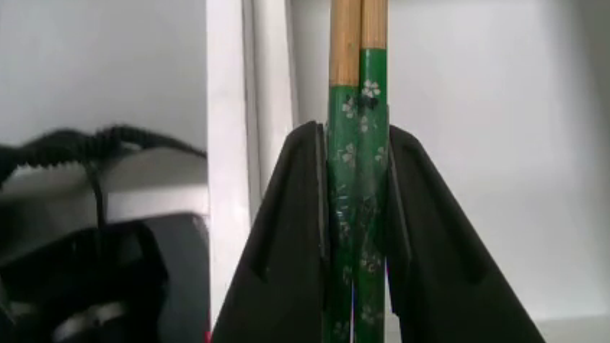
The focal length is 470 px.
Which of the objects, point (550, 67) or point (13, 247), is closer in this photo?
point (550, 67)

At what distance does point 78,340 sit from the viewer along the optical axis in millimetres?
529

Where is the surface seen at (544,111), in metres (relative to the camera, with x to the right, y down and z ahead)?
(0.194, -0.049, 0.375)

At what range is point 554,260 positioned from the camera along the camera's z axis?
0.346 meters

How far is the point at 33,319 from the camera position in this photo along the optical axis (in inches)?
20.76

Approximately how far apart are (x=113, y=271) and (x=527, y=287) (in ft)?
1.433

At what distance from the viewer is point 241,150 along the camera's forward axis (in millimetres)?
206

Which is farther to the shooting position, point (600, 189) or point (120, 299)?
point (120, 299)

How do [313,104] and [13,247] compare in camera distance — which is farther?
[13,247]

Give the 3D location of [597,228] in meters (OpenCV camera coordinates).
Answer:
(0.222, 0.043, 0.352)

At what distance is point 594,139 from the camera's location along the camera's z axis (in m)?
0.369

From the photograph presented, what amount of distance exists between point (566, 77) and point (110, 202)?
0.477 metres

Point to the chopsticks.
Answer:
(358, 110)

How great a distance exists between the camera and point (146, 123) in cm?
78.9

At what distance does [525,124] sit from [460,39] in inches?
3.53

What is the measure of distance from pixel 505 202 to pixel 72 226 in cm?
44.9

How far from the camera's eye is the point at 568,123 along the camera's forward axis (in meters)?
0.373

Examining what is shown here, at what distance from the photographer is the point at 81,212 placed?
1.754ft
